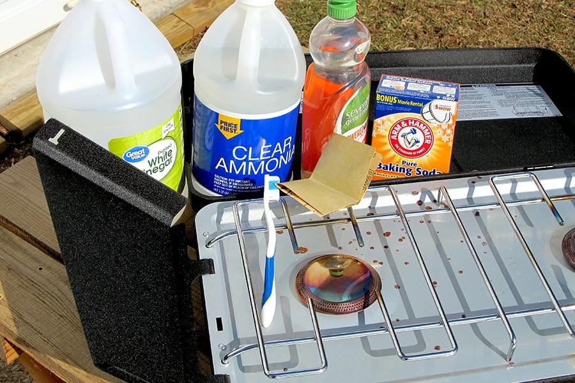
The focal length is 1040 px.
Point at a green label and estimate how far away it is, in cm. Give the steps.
Position in the image: (156, 150)
Edge pixels: (108, 145), (183, 154)
Size in pixels = √((183 - 108)² + (154 - 145)²) = 76 px
Real size ≈ 8.2 cm
Depth = focal length · real size / size in pixels = 1040 · 8.2 / 76 = 112.2 cm
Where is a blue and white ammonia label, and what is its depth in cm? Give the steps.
Position in the image: (241, 149)
Edge pixels: (194, 153), (294, 144)
Size in pixels = √((294 - 194)² + (153 - 144)²) = 100 px
Real size ≈ 11.2 cm
Depth = focal length · real size / size in pixels = 1040 · 11.2 / 100 = 116.5 cm
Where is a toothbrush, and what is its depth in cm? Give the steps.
Position in the image: (269, 252)
Edge pixels: (268, 326), (270, 175)
Size in pixels = √((270 - 268)² + (326 - 175)²) = 151 px
Real size ≈ 15.4 cm
Depth = focal length · real size / size in pixels = 1040 · 15.4 / 151 = 106.1 cm
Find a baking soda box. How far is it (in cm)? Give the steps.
Position in the image: (413, 126)
Edge pixels: (406, 175), (422, 78)
Size in pixels = √((422 - 406)² + (175 - 78)²) = 98 px
Real size ≈ 11.6 cm
Depth = focal length · real size / size in pixels = 1040 · 11.6 / 98 = 123.1 cm
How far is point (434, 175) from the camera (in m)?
1.215
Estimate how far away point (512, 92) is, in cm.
139.9
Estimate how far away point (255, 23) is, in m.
1.114
